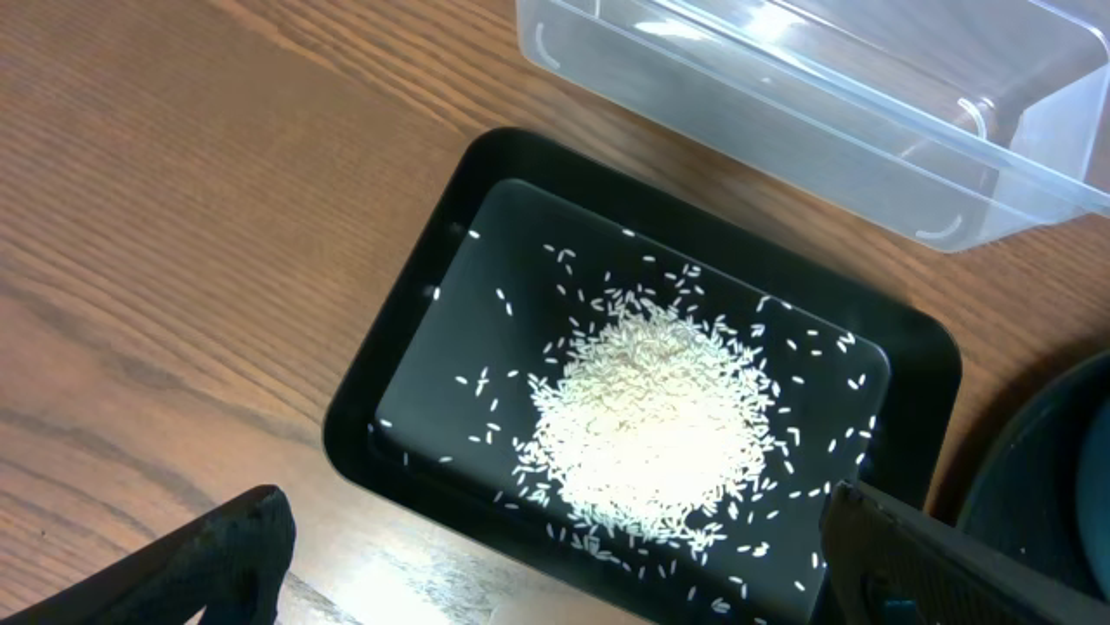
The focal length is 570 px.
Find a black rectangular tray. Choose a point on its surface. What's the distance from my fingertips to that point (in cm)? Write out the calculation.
Where the fingertips would meet: pixel (554, 512), depth ≈ 9.5 cm
Black rectangular tray: pixel (533, 197), depth ≈ 31.6 cm
Forward = object depth - fingertip depth = 31.6 - 9.5 = 22.1 cm
Right of the fingertips ≈ -1.4 cm
Down from the fingertips ≈ -9.9 cm
Total distance = √(forward² + right² + down²) = √(22.1² + (-1.4)² + (-9.9)²) = 24.3 cm
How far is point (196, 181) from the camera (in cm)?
30.7
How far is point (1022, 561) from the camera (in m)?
0.298
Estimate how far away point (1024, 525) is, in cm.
30.2
